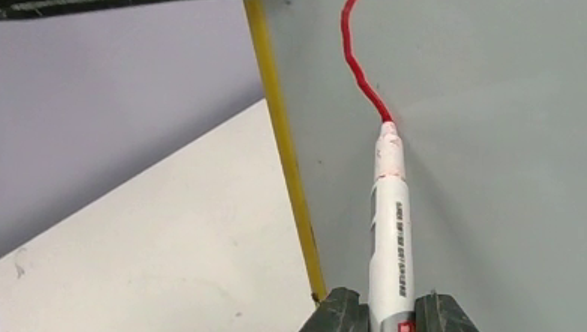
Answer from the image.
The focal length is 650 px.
Which would the camera see as farther away: the surface at x=104, y=293 or the silver marker @ x=389, y=244? -> the surface at x=104, y=293
what is distance of the surface at x=422, y=128 to the camera -> 18.4 cm
Does the surface at x=344, y=173 appear deeper in the image than the surface at x=155, y=310? Return a boolean. -> false
I want to know how far the surface at x=302, y=27 is from the camera. -> 19.2 cm
Is it the surface at x=42, y=169 or the surface at x=337, y=102 that's farther from the camera? -> the surface at x=42, y=169
If you stretched a string from the silver marker @ x=389, y=244 straight to the surface at x=337, y=102, how long would it be? -> 5.9 cm
